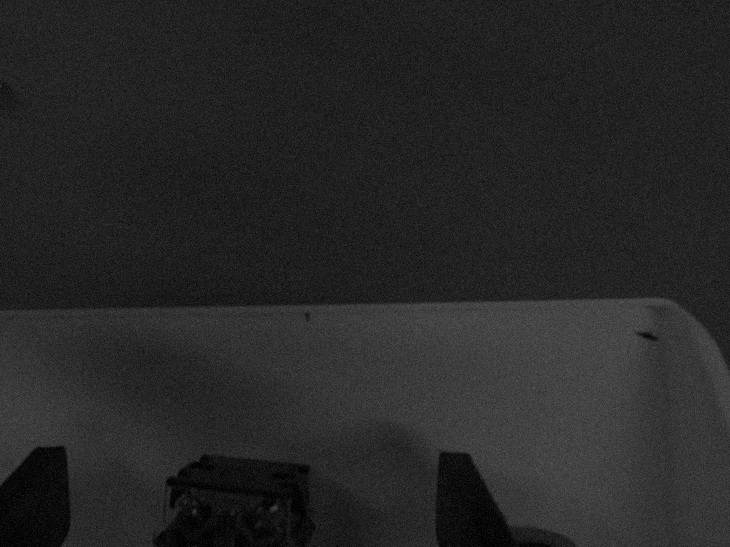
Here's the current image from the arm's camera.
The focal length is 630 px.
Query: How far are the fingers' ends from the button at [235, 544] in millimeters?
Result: 20 millimeters
